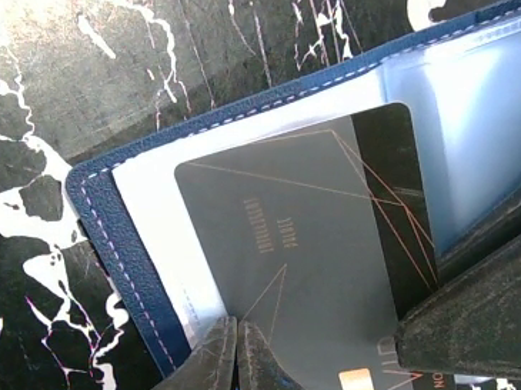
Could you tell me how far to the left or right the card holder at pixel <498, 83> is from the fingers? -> About 6.0 centimetres right.
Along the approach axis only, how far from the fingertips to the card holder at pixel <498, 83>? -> Something like 3.2 centimetres.
